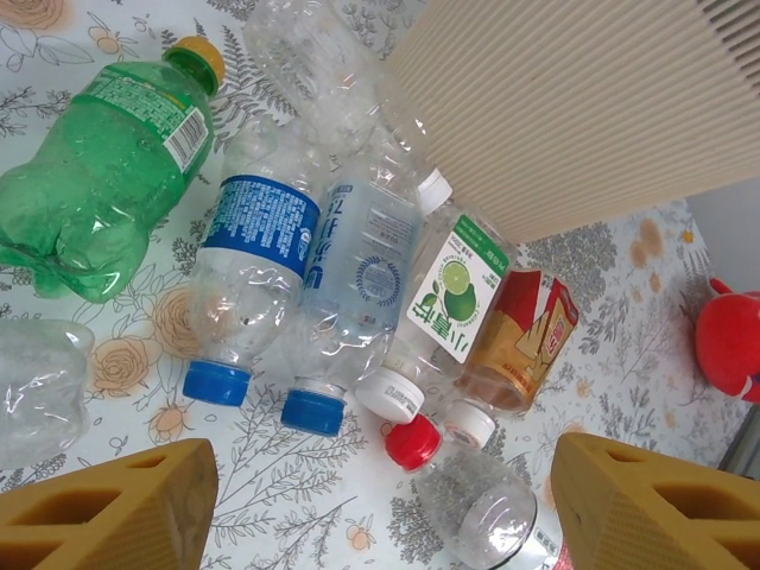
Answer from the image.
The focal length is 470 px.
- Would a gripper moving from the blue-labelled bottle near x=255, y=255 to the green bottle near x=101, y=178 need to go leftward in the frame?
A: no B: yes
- B
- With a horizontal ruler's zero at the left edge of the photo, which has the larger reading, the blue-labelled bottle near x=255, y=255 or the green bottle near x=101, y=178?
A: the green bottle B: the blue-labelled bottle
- B
